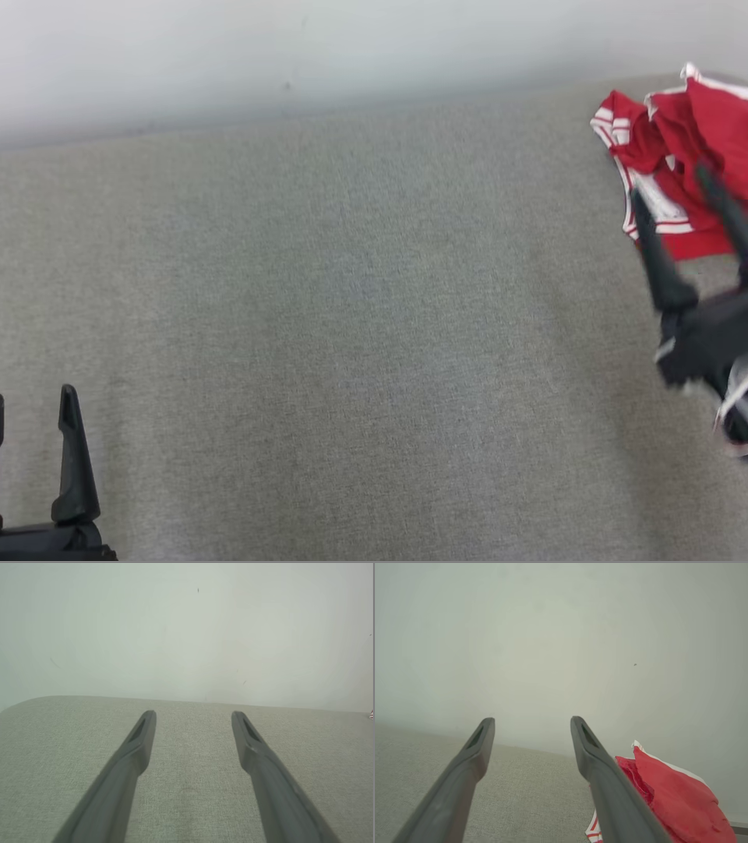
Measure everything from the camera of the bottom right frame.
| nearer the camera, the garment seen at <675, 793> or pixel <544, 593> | the garment seen at <675, 793> |
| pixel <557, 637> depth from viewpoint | 51.5 centimetres |
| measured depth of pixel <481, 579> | 47.7 centimetres |
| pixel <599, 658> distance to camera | 52.8 centimetres |
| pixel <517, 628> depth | 51.0 centimetres |
